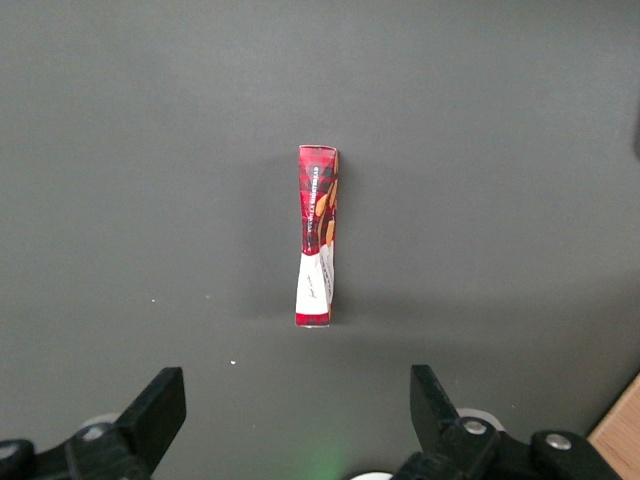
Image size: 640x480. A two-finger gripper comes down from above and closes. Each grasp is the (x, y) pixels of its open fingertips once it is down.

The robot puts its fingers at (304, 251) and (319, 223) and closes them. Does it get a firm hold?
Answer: No

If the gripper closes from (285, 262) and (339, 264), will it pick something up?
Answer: Yes

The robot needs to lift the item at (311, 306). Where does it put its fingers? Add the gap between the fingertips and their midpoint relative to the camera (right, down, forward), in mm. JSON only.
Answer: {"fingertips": [[295, 236], [327, 238]], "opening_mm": 39, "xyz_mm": [-13, -9, 467]}

